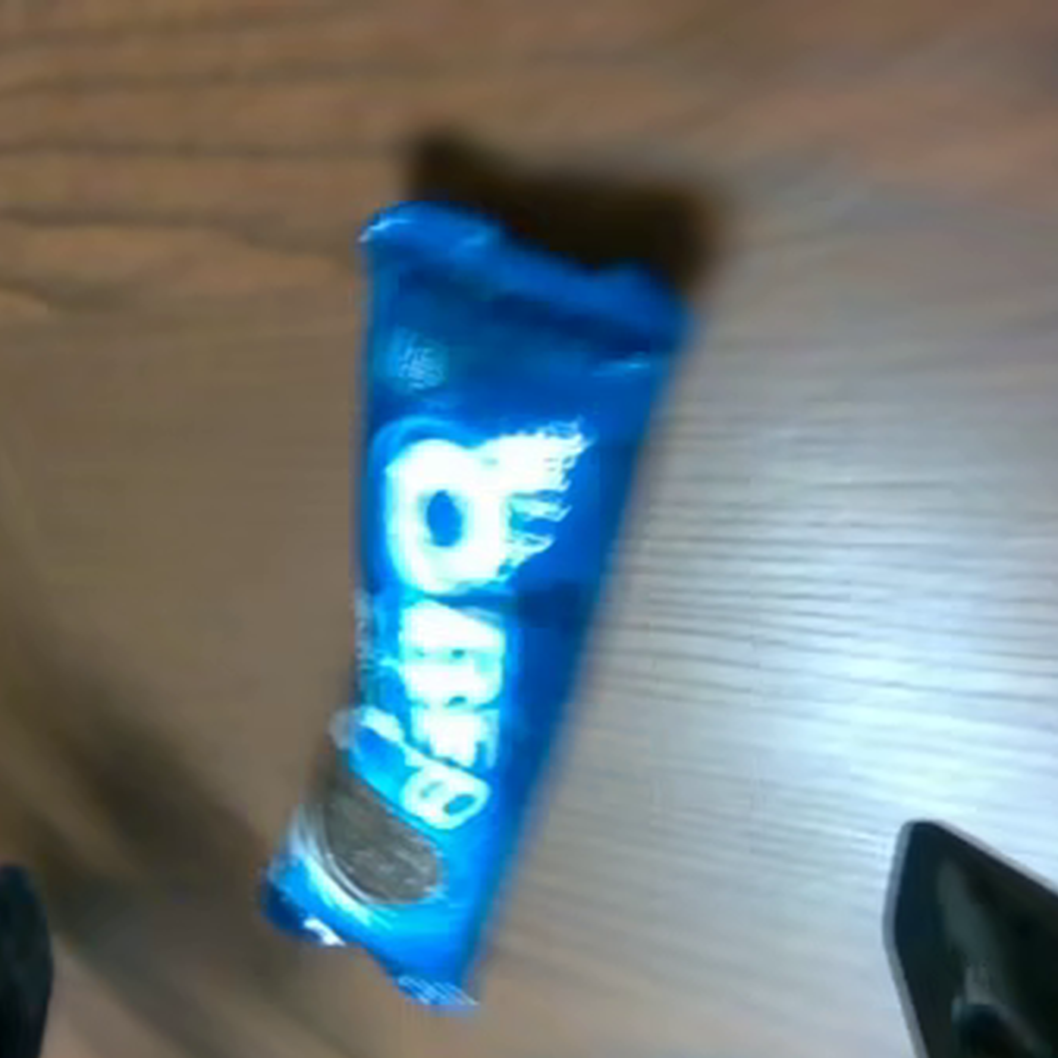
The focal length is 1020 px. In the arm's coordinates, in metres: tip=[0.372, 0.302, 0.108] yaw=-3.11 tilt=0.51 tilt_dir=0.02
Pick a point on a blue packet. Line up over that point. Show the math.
Blue packet: at (522, 343)
Spot straight below the gripper: (753, 524)
Offset right in the picture: about -0.037 m
Offset up in the picture: about 0.034 m
Picture right, in the arm's axes = (cos(yaw), sin(yaw)) = (cos(-3.11), sin(-3.11)) = (-1.000, -0.032)
Picture up, in the arm's axes = (-sin(yaw), cos(yaw)) = (0.032, -1.000)
Move = offset right * picture right + offset up * picture up = -0.037 * (-1.000, -0.032) + 0.034 * (0.032, -1.000) = (0.038, -0.033) m
New position = tip + move = (0.372, 0.302) + (0.038, -0.033) = (0.410, 0.269) m
Distance to move = sqrt(0.038^2 + (-0.033)^2) = 0.050 m
Lined up before the move (within 0.02 m)? 0.050 >= 0.02, so no
